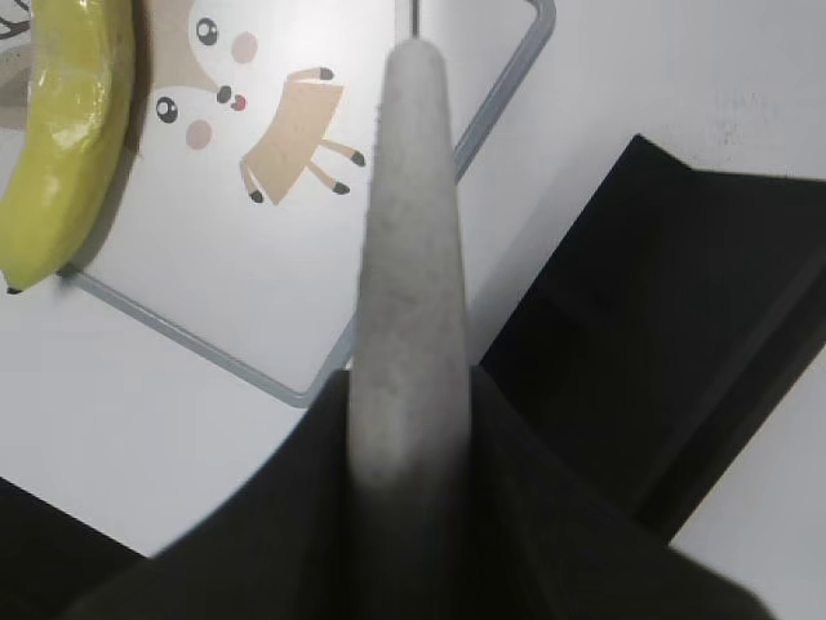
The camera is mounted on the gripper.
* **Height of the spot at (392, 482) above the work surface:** 21.4 centimetres
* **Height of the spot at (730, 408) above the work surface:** 12.1 centimetres
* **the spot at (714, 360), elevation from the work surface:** 11.2 centimetres
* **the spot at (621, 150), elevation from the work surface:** 0.0 centimetres
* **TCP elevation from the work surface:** 17.8 centimetres
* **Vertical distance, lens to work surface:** 29.0 centimetres
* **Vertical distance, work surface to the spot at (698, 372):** 11.0 centimetres
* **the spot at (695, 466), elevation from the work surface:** 12.3 centimetres
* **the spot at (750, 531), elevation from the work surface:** 0.0 centimetres
